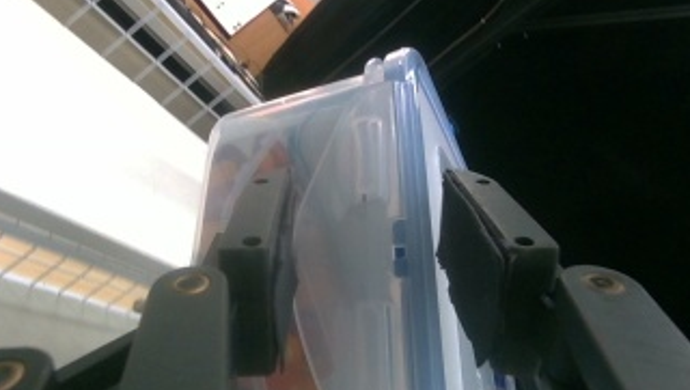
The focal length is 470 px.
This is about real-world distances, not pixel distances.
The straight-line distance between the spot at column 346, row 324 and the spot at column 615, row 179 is 1401 millimeters.
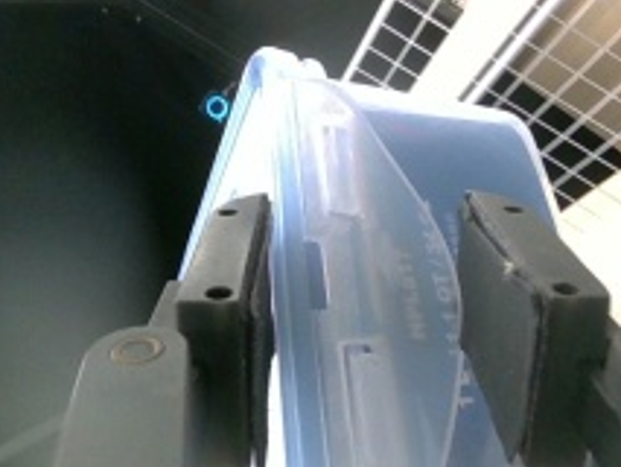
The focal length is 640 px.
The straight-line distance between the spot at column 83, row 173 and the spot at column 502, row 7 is 1437 millimeters.
